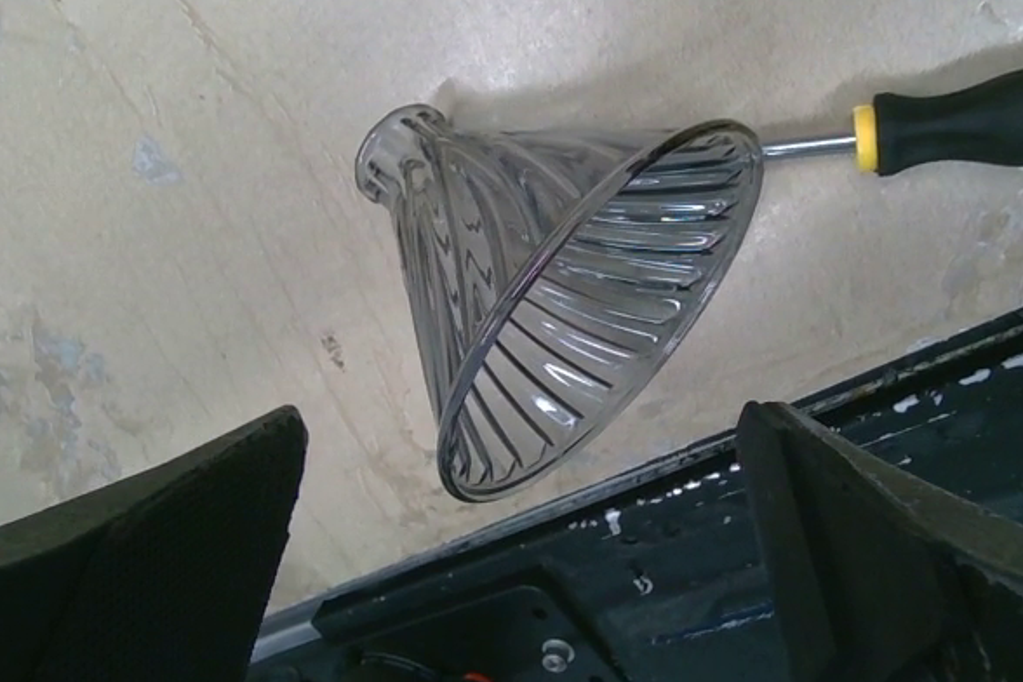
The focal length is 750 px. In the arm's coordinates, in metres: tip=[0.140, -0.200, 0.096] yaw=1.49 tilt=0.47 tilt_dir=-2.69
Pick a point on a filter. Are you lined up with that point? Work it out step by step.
Filter: pixel (627, 253)
Going straight down, the gripper lands at: (612, 263)
Error right in the image ≈ 0.004 m
Error up in the image ≈ 0.002 m
Image right, in the arm's axes = (cos(yaw), sin(yaw)) = (cos(1.49), sin(1.49)) = (0.081, 0.997)
Image up, in the arm's axes = (-sin(yaw), cos(yaw)) = (-0.997, 0.081)
Move = error right × image right + error up × image up = 0.004 × (0.081, 0.997) + 0.002 × (-0.997, 0.081) = (-0.002, 0.004) m
Target = tip + move = (0.140, -0.200) + (-0.002, 0.004) = (0.138, -0.196) m
Length of the move = √((-0.002)² + 0.004²) = 0.004 m
Lined up (within 0.02 m)? 0.004 < 0.02, so yes
